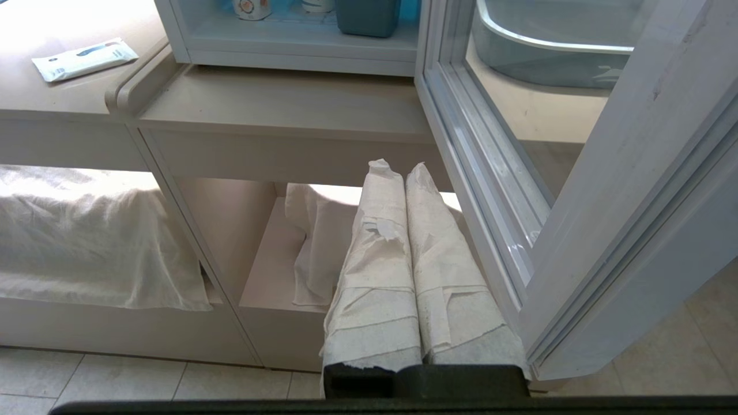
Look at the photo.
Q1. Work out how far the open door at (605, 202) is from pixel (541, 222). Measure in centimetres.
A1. 11.2cm

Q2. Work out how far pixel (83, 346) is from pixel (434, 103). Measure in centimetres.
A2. 126.9cm

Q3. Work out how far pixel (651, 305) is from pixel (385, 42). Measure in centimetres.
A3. 43.4cm

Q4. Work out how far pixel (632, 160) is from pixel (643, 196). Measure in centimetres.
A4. 1.5cm

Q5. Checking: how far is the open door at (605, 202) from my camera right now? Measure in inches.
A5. 6.1in

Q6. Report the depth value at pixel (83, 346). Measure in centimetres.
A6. 110.7cm

